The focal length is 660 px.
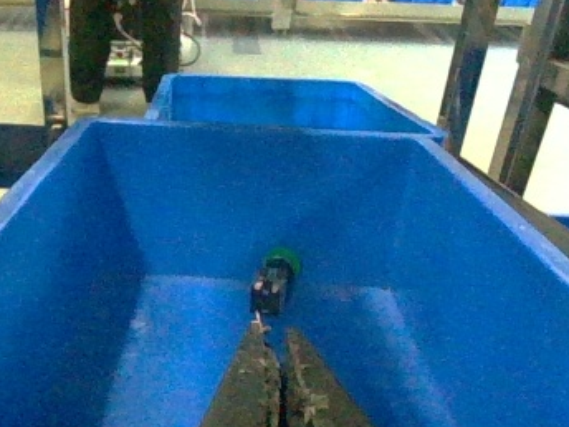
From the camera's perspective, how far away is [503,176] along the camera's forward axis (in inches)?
44.54

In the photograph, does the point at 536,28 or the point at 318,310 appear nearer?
the point at 318,310

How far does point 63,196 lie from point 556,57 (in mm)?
794

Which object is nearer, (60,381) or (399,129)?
(60,381)

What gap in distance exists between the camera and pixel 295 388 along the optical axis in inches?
3.33

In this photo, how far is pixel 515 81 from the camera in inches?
43.07

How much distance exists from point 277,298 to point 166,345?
0.115m

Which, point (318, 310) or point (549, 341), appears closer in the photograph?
point (549, 341)

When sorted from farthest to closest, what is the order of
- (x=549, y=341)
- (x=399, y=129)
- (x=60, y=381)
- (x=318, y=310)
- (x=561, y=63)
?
1. (x=561, y=63)
2. (x=399, y=129)
3. (x=318, y=310)
4. (x=60, y=381)
5. (x=549, y=341)

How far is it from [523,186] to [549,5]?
29.9 centimetres

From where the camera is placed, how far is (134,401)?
517 mm

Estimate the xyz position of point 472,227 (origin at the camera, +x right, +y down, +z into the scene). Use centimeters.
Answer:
(14.1, 1.0, 52.5)

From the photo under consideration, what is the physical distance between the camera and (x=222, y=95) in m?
1.077

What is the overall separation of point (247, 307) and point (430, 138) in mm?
262

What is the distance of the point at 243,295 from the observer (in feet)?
2.237

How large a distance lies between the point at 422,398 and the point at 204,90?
26.16 inches

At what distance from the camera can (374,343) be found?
62.9 centimetres

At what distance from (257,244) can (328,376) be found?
61.6cm

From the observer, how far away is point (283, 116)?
3.616 feet

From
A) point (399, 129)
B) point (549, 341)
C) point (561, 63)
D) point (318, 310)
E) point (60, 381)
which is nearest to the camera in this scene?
point (549, 341)

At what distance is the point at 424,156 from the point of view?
0.657 metres

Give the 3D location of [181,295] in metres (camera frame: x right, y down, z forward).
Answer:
(-0.106, 0.083, 0.669)

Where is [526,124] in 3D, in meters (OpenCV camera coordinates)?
(0.375, -0.140, 1.084)
